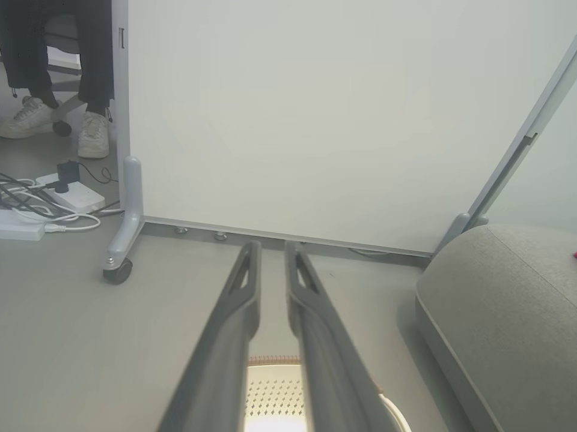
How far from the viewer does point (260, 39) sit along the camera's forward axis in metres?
0.526

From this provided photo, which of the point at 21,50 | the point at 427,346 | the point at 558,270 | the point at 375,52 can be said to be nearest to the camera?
the point at 558,270

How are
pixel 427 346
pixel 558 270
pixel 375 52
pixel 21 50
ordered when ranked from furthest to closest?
pixel 21 50
pixel 427 346
pixel 375 52
pixel 558 270

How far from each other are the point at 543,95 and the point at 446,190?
306mm

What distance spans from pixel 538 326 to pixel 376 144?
0.454 meters

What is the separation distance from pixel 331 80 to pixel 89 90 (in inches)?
35.25

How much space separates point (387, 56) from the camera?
0.576m

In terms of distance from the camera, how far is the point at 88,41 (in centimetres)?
87.4

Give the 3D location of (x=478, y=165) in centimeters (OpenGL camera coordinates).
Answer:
(50.0, 13.2, -77.3)

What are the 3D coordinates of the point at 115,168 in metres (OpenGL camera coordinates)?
(-0.641, 0.175, -1.042)

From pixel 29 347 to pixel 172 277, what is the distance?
11.08 inches

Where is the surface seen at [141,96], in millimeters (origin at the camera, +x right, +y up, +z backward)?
(-293, 238, -557)

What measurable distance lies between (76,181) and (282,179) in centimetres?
65.9

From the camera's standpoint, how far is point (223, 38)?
0.516 metres

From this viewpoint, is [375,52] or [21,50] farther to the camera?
[21,50]

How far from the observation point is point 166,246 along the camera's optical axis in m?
0.753

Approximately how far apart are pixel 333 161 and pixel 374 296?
14.74 inches

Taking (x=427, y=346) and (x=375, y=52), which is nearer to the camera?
(x=375, y=52)

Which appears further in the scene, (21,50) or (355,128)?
(21,50)

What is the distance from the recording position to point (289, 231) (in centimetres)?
81.6

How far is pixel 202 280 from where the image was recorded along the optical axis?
27.23 inches

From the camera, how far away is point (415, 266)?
94.5 cm

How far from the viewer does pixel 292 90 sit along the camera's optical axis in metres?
0.591
